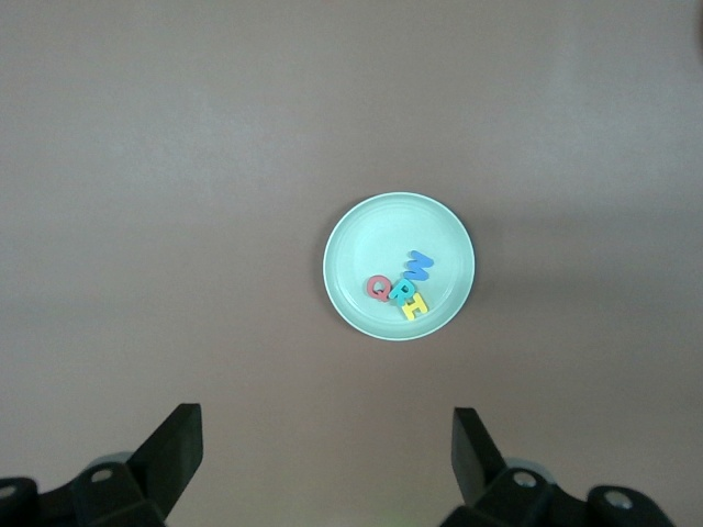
**Question:** If I'm looking through this camera, how far away is the green plate located at (x=439, y=224) (cm)?
**Answer:** About 56.7cm.

**Question:** Work out how far the spot at pixel (x=168, y=367) is from the camera's viewpoint. Use cm.
**Answer:** That's 61.1cm.

**Question:** What distance is the spot at pixel (x=452, y=260) from the camera at (cm)?
**Answer:** 58.0cm or so.

